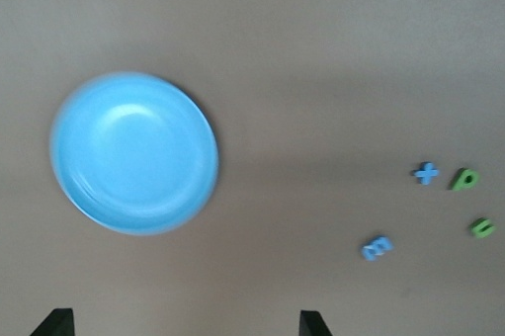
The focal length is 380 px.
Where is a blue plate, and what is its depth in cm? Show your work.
Location: (133, 153)
Endpoints: (73, 93), (195, 214)
Size in pixels = sqrt((195 - 73)^2 + (214 - 93)^2) = 172 px
Physical size: about 20.6 cm
Depth = focal length * physical size / size in pixels = 380 * 20.6 / 172 = 45.5 cm
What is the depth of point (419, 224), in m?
0.535
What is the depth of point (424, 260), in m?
0.554
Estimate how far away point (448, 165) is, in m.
0.507
